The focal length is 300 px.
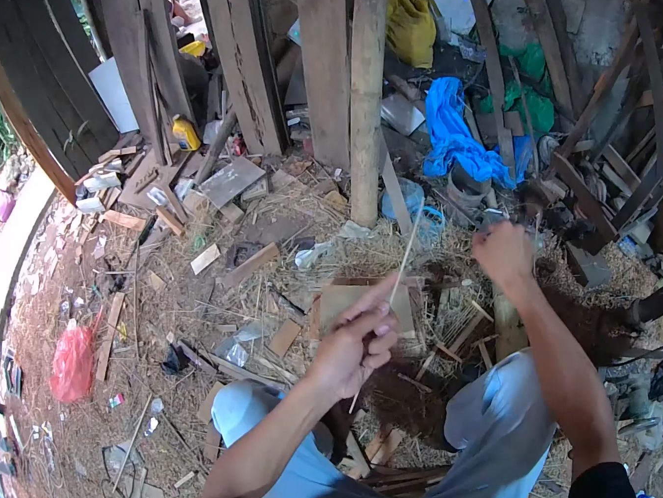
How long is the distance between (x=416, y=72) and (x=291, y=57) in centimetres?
62.8

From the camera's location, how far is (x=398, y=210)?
95.9 cm

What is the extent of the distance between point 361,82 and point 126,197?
133.6 centimetres

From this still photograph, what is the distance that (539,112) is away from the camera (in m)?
0.814

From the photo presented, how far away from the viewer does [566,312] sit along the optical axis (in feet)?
2.283

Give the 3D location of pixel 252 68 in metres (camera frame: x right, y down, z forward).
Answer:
(-0.319, -0.651, 0.954)

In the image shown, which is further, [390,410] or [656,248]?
[656,248]

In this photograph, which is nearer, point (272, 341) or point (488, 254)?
point (488, 254)

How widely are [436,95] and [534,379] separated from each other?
855 millimetres

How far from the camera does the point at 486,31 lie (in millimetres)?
712

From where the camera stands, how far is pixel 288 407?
292 mm

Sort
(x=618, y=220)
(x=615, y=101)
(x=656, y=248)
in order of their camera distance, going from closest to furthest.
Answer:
(x=618, y=220), (x=615, y=101), (x=656, y=248)

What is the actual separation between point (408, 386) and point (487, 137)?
962 millimetres

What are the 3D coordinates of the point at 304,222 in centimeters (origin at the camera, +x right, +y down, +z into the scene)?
(-9.8, -9.6, 110.0)

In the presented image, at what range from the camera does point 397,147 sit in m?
1.098

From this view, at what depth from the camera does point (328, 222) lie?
1.060 m

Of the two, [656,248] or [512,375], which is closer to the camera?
[512,375]

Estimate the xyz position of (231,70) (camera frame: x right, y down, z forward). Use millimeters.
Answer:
(-423, -681, 1001)

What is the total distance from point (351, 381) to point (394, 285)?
11.7 centimetres

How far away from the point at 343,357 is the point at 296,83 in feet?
4.039

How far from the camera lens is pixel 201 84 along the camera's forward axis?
1.340 metres

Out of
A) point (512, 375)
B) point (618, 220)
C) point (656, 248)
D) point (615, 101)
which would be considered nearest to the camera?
point (512, 375)

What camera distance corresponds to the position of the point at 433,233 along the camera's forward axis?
915 millimetres
